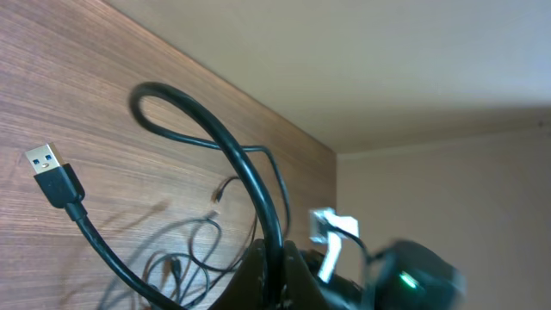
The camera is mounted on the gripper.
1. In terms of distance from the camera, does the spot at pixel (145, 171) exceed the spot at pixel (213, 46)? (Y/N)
N
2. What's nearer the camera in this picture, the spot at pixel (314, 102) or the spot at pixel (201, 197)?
The spot at pixel (201, 197)
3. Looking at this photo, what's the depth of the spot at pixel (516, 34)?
48.9 cm
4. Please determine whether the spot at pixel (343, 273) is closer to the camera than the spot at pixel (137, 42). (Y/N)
N
